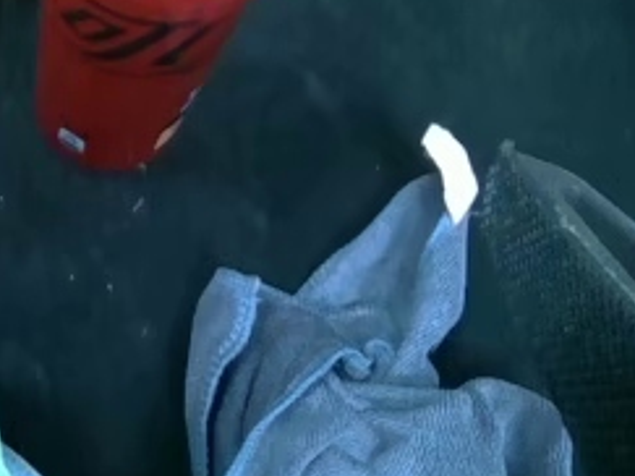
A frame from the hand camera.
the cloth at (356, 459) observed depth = 27.3 cm.
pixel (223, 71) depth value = 33.6 cm.
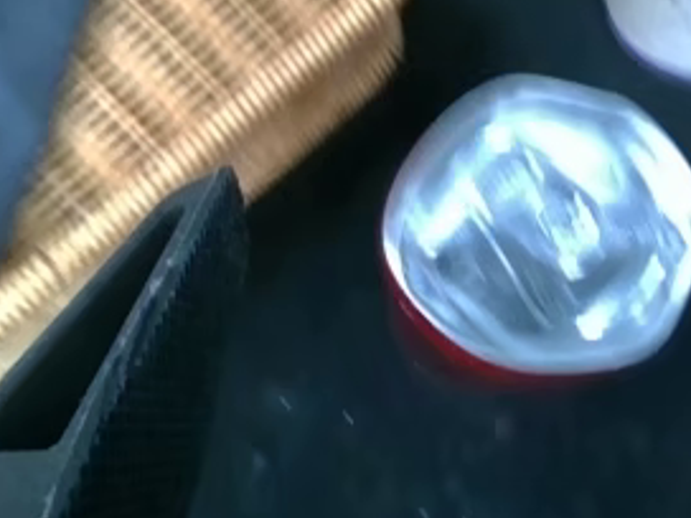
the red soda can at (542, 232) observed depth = 14.0 cm.
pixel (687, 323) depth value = 27.6 cm.
